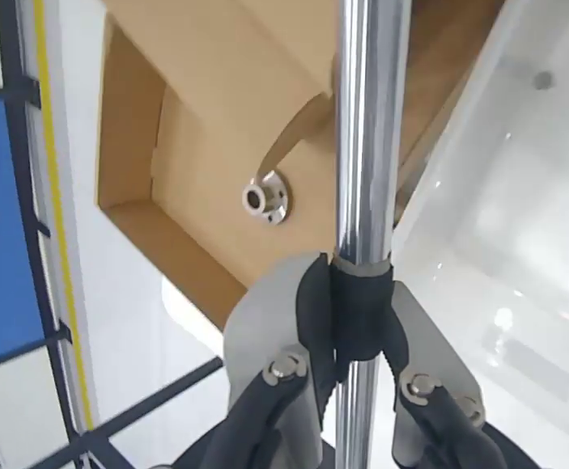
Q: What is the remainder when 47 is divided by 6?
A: The remainder when 47 is divided by 6 is 5.
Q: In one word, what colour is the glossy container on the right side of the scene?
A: White
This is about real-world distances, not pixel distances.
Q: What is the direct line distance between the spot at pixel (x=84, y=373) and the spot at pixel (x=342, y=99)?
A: 106 in
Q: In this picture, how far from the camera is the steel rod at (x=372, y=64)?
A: 4 in
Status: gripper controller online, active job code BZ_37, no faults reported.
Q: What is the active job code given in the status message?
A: BZ_37
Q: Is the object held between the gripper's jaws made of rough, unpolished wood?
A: No, it is smooth, shiny metal.
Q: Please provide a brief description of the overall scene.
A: A gripper with dark padded jaws holds a polished metal bar that runs from the top of the view to the bottom. Behind it are an open brown cardboard box containing a small flanged metal piece and a glossy white bin. Dark strips, a yellow line and a blue area are visible along the left side.
